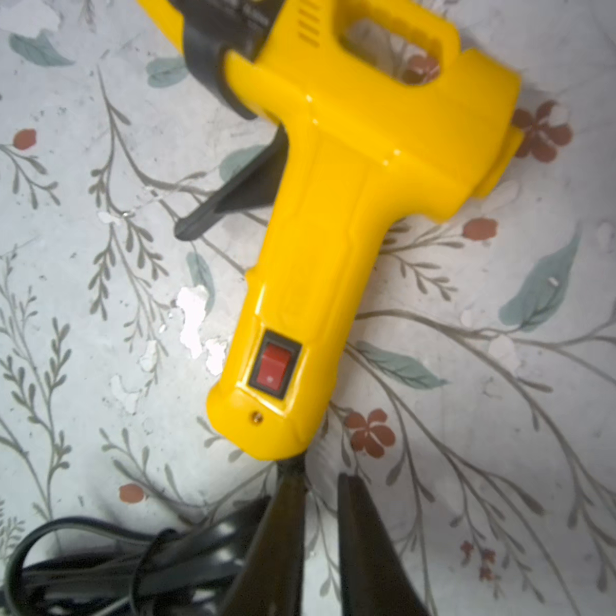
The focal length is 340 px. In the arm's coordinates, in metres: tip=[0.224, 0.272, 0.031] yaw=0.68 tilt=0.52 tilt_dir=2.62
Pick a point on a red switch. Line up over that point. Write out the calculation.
Red switch: pixel (275, 365)
Going straight down, the gripper lands at: (334, 466)
Offset right in the image: about -0.011 m
Offset up in the image: about 0.034 m
Image right, in the arm's axes = (cos(yaw), sin(yaw)) = (cos(0.68), sin(0.68)) = (0.778, 0.629)
Image up, in the arm's axes = (-sin(yaw), cos(yaw)) = (-0.629, 0.778)
Move = offset right * image right + offset up * image up = -0.011 * (0.778, 0.629) + 0.034 * (-0.629, 0.778) = (-0.030, 0.020) m
New position = tip + move = (0.224, 0.272) + (-0.030, 0.020) = (0.194, 0.292) m
Length of the move = sqrt((-0.030)^2 + 0.020^2) = 0.036 m
Lined up before the move (within 0.02 m)? 0.036 >= 0.02, so no
